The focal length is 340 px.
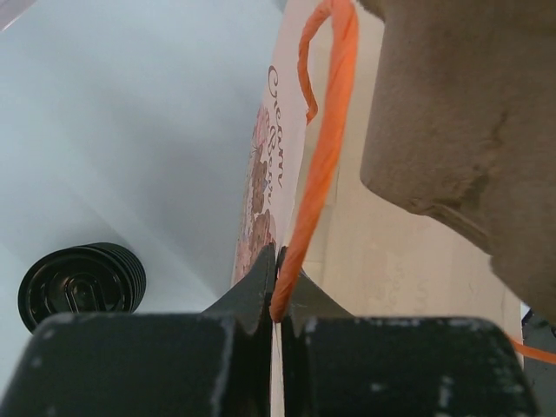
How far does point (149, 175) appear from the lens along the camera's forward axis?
0.39 meters

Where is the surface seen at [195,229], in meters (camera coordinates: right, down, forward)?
(-0.100, 0.021, 0.394)

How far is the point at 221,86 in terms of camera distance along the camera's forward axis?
0.40 metres

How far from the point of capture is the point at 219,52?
40.2 cm

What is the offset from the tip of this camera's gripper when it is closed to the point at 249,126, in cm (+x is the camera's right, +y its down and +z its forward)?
(-3.5, -11.9, 25.5)

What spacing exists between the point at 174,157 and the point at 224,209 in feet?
0.27

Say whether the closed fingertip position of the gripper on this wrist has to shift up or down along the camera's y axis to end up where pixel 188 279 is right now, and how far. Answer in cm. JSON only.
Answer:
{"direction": "down", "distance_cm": 6.1}

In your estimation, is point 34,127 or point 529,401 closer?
point 529,401

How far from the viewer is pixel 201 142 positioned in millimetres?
397

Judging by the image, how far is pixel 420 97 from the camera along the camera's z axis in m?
0.07

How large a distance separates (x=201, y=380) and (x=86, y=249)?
308 millimetres

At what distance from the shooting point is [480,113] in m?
0.07

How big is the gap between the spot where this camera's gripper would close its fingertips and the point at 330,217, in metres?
0.27

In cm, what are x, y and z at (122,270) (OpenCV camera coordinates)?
(-14.4, 5.4, 30.7)

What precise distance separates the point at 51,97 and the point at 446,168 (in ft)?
1.43

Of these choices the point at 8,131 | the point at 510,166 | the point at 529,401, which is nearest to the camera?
the point at 529,401

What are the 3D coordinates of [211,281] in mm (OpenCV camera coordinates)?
(-81, 81, 395)

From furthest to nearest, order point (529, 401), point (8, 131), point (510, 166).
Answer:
point (8, 131) → point (510, 166) → point (529, 401)

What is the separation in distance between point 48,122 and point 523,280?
449 mm

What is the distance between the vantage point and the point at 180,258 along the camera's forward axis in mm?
391

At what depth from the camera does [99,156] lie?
0.38 meters

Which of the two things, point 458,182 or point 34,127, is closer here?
point 458,182

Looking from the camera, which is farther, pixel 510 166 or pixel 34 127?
pixel 34 127

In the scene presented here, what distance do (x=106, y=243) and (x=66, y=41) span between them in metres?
0.23

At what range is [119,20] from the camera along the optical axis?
1.268 feet

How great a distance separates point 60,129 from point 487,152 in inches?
16.87

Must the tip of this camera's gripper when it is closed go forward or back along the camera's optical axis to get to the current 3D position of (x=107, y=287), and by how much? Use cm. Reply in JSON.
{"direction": "forward", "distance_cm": 16.0}
